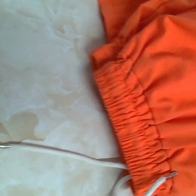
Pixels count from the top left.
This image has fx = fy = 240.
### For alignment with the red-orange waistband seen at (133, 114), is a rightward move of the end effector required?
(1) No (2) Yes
(2) Yes

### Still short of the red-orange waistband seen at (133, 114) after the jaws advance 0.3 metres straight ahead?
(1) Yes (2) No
(2) No

